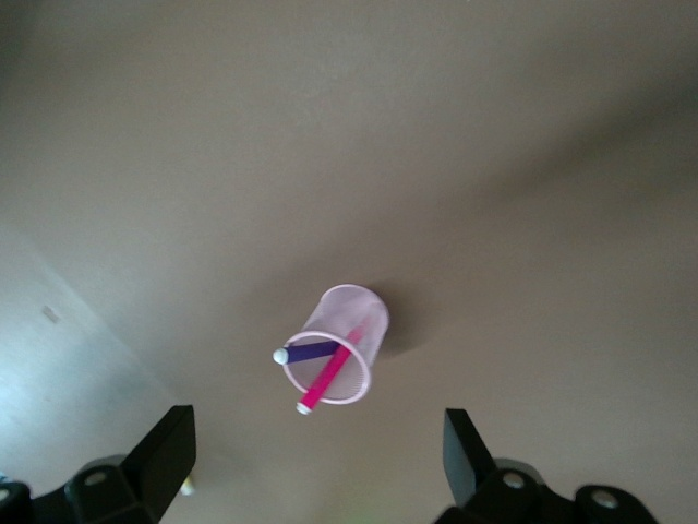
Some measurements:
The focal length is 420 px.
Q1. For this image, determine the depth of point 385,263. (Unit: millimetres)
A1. 450 mm, roughly.

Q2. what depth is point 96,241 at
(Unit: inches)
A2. The depth is 22.6 in.

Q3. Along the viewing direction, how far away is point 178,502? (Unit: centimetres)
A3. It's roughly 87.8 cm from the lens.

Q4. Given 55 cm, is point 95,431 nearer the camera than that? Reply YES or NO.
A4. NO

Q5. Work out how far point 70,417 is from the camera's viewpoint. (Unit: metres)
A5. It's 0.844 m away.

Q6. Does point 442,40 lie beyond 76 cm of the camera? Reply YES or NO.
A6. NO

